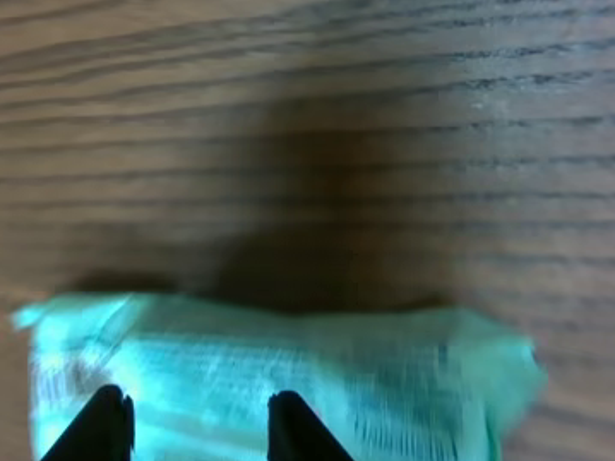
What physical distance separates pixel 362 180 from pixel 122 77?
66 mm

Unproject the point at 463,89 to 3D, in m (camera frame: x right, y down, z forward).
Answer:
(0.033, -0.031, 0.127)

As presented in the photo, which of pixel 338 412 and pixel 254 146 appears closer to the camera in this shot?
pixel 338 412

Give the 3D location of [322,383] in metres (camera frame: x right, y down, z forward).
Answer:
(0.003, 0.030, 0.114)

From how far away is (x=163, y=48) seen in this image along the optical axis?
134 mm

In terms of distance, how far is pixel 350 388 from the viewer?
0.375 ft

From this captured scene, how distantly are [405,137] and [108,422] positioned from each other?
8.8cm

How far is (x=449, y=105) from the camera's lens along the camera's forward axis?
5.04 inches

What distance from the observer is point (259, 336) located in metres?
0.126

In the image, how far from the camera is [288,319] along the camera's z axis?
0.135m

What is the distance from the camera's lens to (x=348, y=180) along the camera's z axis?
13.4cm

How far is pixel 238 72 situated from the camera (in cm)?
13.2

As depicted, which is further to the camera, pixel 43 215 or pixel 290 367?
pixel 43 215

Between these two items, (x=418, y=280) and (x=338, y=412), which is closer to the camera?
(x=338, y=412)

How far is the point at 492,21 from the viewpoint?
12.4 cm

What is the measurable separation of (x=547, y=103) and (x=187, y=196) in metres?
0.083

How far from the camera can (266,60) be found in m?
0.131

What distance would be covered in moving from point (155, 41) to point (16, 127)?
0.047 m

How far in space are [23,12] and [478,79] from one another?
4.54 inches

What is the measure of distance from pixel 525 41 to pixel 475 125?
19 mm

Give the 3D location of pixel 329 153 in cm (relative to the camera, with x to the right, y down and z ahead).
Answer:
(0.5, -1.8, 13.3)
